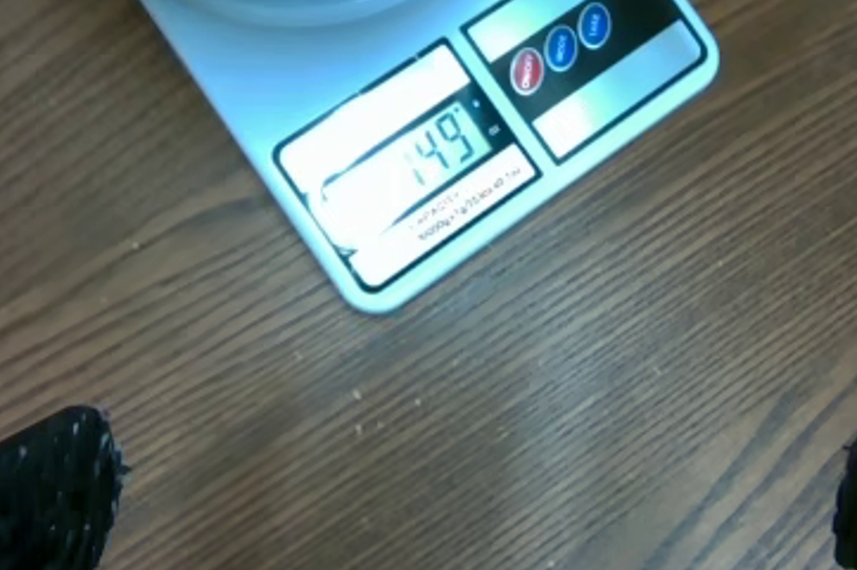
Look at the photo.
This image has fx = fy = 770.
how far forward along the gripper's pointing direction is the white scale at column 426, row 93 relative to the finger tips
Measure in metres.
0.165 m

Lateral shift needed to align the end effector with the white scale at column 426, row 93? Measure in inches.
left: 0.8 in

